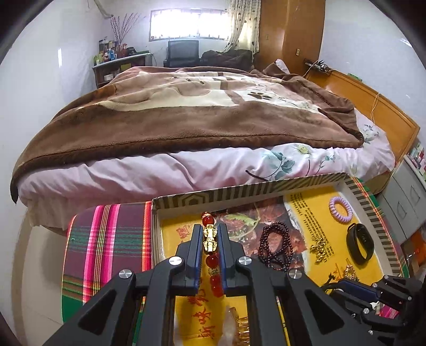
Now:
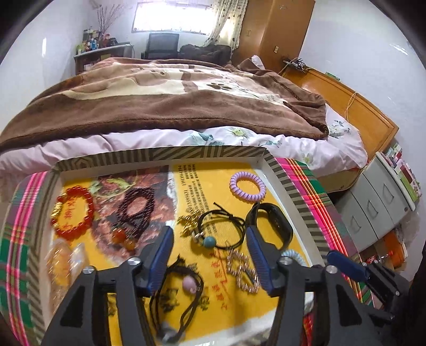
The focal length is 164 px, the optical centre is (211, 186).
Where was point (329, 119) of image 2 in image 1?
[360, 124]
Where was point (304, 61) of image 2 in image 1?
[326, 63]
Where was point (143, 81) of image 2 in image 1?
[185, 91]
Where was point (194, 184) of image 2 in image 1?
[307, 213]
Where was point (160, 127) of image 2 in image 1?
[233, 146]
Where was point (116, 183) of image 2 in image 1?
[239, 220]
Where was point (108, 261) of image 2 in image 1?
hidden
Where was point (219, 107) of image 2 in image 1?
[271, 121]
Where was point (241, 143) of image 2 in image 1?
[309, 161]
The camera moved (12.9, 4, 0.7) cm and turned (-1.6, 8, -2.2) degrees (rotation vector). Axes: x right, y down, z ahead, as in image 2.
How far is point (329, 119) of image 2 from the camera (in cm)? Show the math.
Match in image 1: (360, 124)
Lens distortion: too large to triangulate
Estimated depth ≈ 81.7 cm
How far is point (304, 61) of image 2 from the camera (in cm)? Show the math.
Match in image 1: (326, 63)
Lens distortion: too large to triangulate
Estimated depth ≈ 125.6 cm
